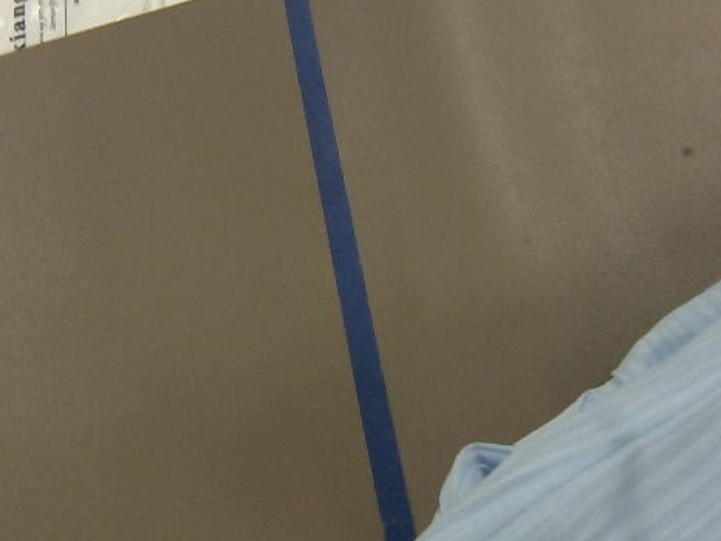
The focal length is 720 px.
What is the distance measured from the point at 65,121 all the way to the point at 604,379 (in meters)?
0.23

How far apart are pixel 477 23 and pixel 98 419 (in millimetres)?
202

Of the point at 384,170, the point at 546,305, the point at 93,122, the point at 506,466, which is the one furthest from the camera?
the point at 93,122

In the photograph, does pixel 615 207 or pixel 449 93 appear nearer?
pixel 615 207

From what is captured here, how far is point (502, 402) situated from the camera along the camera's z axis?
23.2cm

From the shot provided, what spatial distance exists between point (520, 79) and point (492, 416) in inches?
4.79

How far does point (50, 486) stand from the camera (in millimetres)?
251

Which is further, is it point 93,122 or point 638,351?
point 93,122

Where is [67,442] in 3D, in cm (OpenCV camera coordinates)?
(-10.4, 6.1, 25.4)

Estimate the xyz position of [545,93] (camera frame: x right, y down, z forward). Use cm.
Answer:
(6.6, -6.4, 26.0)

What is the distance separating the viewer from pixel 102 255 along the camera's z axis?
0.27 m

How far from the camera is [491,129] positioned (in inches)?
10.21

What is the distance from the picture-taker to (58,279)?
273mm

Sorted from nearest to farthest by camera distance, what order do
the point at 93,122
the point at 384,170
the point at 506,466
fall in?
the point at 506,466
the point at 384,170
the point at 93,122

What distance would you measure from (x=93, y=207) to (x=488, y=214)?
152mm

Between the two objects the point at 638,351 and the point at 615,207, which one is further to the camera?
the point at 615,207

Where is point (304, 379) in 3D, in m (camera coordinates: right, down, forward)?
(-0.019, 0.037, 0.245)

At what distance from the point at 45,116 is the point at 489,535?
0.24 metres

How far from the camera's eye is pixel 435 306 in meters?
0.24

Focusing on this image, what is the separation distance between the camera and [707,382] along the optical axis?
19.8 cm

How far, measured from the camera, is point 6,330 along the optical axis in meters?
0.27

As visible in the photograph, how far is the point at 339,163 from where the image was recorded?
0.27m

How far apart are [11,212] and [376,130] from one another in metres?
0.15
